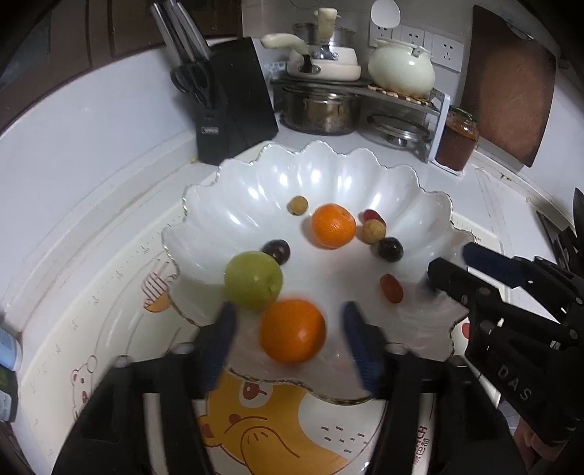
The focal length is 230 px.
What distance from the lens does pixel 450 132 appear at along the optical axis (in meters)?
0.343

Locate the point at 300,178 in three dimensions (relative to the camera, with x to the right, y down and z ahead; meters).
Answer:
(0.015, -0.089, 0.278)

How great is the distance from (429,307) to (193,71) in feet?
1.353

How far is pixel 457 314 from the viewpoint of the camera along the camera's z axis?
12.9 centimetres

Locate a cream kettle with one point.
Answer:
[402,68]

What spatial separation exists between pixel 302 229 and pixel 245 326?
0.427 feet

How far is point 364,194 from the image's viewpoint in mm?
276

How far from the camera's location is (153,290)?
21.2cm

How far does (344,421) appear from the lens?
0.134 meters

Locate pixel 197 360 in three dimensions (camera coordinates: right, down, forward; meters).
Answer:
(-0.034, 0.041, 0.070)

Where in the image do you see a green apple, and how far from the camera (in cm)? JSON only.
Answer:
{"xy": [253, 280], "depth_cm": 16.6}

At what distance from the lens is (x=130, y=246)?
0.831ft

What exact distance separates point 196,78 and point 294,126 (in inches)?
11.26

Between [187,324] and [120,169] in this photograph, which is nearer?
[187,324]

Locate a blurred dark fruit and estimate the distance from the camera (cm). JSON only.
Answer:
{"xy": [391, 289], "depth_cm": 18.9}

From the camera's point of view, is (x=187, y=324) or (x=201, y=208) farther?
(x=201, y=208)

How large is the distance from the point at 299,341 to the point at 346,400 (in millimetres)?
40

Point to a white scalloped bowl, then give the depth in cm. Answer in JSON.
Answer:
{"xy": [256, 190], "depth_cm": 26.0}

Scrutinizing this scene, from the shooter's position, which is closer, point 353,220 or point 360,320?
point 360,320

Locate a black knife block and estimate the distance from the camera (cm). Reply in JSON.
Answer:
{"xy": [234, 99], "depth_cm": 29.6}

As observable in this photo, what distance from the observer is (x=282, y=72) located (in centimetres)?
42.6

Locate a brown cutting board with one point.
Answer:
[507, 88]

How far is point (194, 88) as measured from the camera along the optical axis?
0.265 metres
